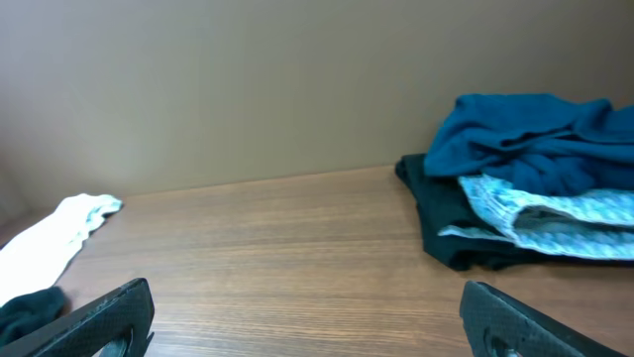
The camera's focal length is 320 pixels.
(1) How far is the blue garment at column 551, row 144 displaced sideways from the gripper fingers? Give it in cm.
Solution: right: 23.5cm
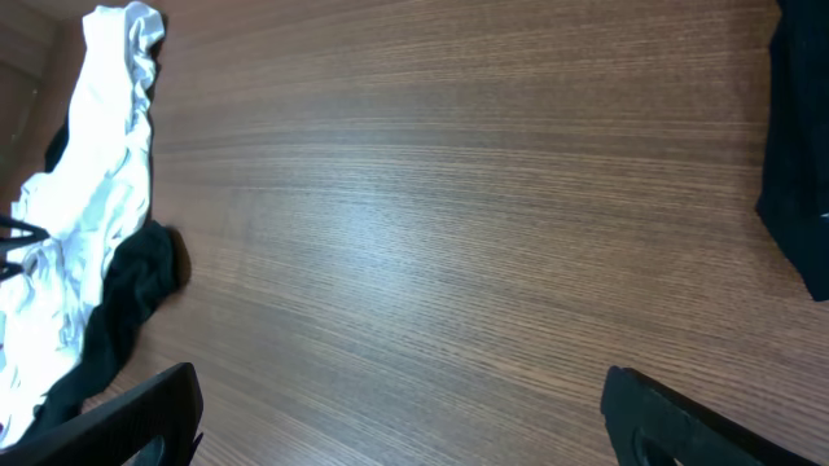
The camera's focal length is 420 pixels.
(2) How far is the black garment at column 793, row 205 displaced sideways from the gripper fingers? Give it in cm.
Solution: right: 18.2cm
